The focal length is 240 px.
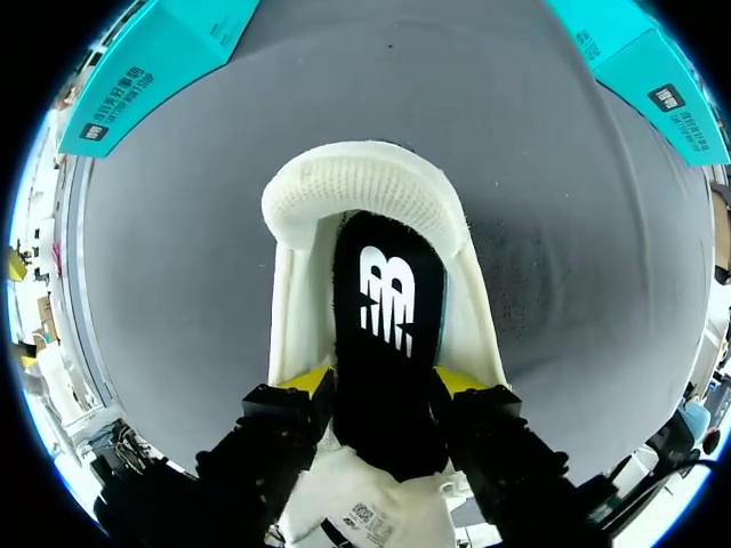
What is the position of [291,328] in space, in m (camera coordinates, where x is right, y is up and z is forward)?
(-0.036, -0.018, 0.087)

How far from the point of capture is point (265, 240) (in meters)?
0.16

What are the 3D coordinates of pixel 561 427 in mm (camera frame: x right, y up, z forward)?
(204, -168, 179)

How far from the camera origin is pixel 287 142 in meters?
0.15

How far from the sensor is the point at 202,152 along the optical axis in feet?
0.49

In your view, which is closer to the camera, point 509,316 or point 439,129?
point 439,129

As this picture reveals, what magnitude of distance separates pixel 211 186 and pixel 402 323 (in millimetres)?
190

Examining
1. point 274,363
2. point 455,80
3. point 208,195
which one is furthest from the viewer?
point 208,195

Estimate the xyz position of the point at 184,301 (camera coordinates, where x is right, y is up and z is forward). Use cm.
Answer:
(-19.4, -2.0, 17.4)

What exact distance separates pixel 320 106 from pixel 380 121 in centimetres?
4.9

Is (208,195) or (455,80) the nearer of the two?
(455,80)

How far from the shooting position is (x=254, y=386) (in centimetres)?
18.3

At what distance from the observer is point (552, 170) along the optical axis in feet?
0.46

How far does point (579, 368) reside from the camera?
0.545 ft

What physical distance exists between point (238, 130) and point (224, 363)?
211mm

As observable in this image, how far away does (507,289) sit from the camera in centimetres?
15.8

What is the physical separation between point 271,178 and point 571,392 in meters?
0.34

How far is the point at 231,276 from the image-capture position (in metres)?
0.17

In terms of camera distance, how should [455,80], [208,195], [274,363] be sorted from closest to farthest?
[274,363]
[455,80]
[208,195]

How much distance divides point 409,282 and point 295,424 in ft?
0.25

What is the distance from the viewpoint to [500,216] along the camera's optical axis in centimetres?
15.0

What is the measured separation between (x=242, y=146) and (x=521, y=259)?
0.771 feet
